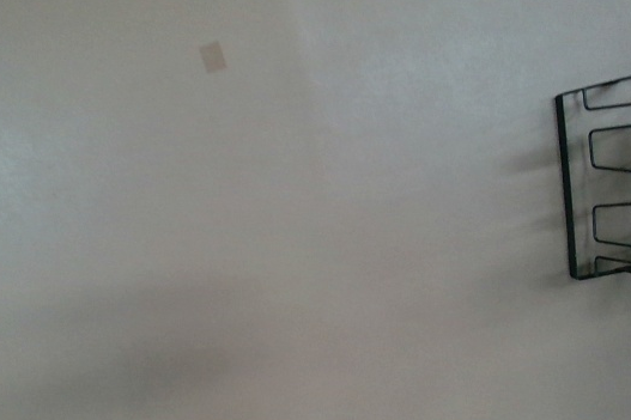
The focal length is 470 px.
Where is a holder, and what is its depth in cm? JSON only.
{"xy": [576, 186], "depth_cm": 56.1}
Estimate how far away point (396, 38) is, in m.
0.527
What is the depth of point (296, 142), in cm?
55.4
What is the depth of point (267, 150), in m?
0.556
